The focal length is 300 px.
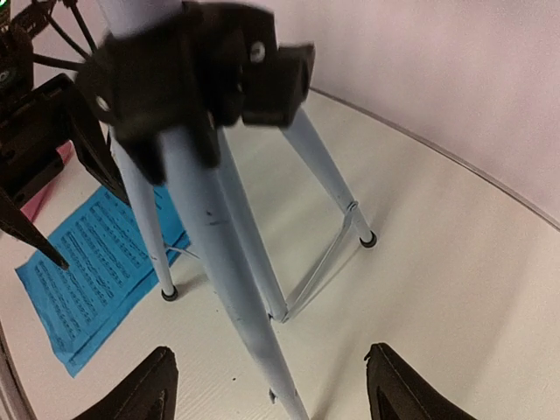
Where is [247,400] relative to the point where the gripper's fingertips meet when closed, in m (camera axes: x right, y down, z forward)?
(-0.028, 0.148, 0.180)

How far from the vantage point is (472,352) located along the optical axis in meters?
0.263

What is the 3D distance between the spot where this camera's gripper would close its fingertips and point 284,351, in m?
0.228

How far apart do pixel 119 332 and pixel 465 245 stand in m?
0.457

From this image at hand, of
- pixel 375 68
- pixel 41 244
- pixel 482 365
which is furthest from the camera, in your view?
pixel 375 68

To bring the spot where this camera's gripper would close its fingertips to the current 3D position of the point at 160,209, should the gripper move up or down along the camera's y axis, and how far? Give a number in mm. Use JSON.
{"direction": "up", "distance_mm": 54}

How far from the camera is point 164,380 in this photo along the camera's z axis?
0.270ft

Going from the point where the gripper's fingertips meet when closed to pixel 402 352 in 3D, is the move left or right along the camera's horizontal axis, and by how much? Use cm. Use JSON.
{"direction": "right", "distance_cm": 13.9}

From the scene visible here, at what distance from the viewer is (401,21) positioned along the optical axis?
0.329 metres

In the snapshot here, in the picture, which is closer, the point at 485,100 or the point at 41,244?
the point at 41,244

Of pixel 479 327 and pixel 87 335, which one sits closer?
pixel 479 327

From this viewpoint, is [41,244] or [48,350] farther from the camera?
[48,350]

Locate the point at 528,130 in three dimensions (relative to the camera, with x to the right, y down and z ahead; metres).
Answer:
(0.344, -0.108, 0.297)

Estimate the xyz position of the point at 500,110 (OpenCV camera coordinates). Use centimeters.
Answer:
(30.8, -13.6, 31.2)

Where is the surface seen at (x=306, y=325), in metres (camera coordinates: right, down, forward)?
(0.036, 0.125, 0.312)

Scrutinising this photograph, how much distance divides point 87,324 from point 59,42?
63.1 centimetres

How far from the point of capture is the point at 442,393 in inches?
9.68

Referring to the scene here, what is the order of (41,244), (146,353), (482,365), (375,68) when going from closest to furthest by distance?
(41,244)
(482,365)
(146,353)
(375,68)

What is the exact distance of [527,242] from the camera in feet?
1.037

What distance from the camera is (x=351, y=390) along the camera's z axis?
266 millimetres

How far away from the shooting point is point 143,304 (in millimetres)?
346

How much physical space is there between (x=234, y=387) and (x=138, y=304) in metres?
0.160

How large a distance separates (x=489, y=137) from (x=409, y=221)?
7.31 inches

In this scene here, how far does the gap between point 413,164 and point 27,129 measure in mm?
451

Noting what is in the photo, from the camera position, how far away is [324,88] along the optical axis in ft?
1.750

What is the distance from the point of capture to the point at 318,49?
46.9cm

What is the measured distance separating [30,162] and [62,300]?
0.976 ft
